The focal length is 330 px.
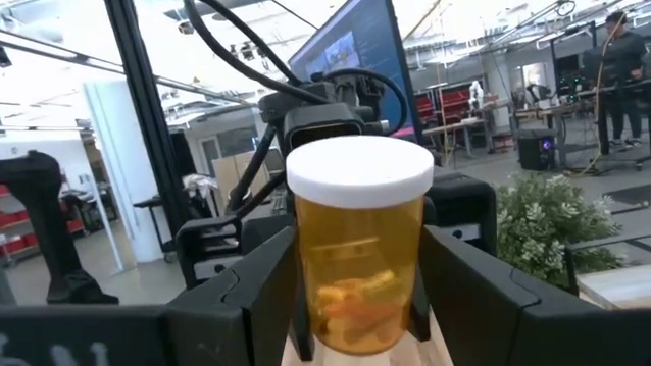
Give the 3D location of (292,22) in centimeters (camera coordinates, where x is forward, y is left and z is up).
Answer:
(445.1, 44.8, 215.9)

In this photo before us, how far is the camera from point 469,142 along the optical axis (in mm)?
5157

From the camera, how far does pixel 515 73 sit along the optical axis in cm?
494.7

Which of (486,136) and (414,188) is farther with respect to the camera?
(486,136)

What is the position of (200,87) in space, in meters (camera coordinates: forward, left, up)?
(4.735, 1.790, 1.372)

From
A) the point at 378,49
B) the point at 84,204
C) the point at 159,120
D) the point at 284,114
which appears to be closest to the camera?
the point at 284,114

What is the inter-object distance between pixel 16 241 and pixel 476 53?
7.053m

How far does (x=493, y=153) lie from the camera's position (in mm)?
5128

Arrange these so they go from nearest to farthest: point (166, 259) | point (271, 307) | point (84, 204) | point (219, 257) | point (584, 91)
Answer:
1. point (271, 307)
2. point (219, 257)
3. point (166, 259)
4. point (584, 91)
5. point (84, 204)

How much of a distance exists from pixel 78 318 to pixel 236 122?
5.048m

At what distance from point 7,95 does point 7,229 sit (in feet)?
5.896

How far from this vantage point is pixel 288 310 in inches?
3.79

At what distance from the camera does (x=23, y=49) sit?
3.487 meters

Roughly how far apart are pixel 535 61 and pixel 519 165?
1558 mm

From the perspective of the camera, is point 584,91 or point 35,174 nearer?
point 35,174

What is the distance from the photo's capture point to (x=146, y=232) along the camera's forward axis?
3.743m

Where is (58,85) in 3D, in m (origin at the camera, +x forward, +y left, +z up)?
(4.135, 3.347, 1.228)

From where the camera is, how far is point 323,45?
1056 mm

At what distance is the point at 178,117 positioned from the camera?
4.771 metres

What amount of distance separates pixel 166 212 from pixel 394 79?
59.7cm

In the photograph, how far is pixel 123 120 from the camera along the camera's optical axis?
3.736 meters

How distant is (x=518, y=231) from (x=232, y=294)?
45.1 cm

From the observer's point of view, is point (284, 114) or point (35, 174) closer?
point (284, 114)
